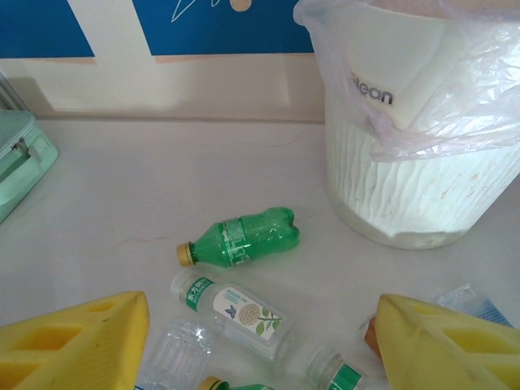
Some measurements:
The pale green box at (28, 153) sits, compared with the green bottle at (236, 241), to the left in the photo.
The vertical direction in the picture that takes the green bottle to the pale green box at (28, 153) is up.
